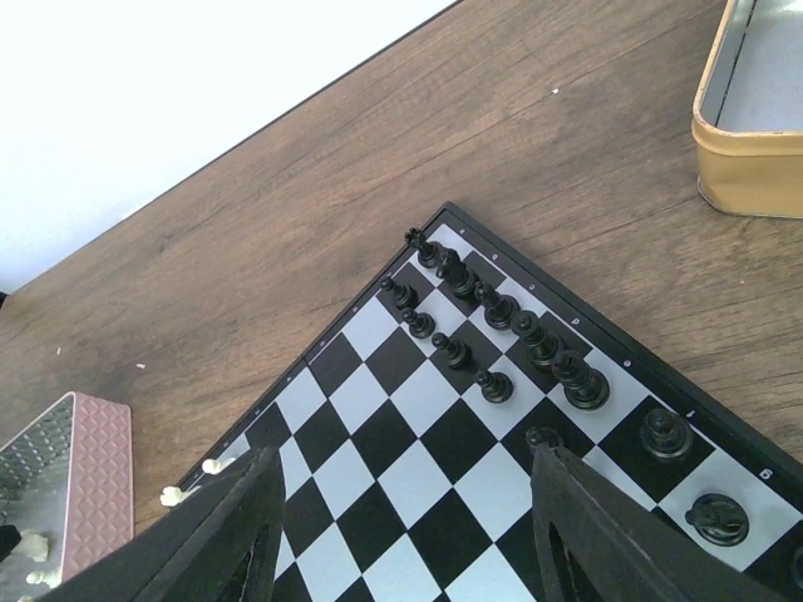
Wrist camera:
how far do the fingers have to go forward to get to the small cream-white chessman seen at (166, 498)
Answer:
14.8 centimetres.
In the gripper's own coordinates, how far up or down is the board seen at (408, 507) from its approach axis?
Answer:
Down 12.6 centimetres.
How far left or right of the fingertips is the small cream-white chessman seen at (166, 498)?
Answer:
Left 14.8 centimetres.
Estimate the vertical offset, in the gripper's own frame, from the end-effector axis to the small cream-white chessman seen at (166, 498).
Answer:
Down 16.7 centimetres.
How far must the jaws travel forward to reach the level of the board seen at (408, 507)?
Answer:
10.6 centimetres.
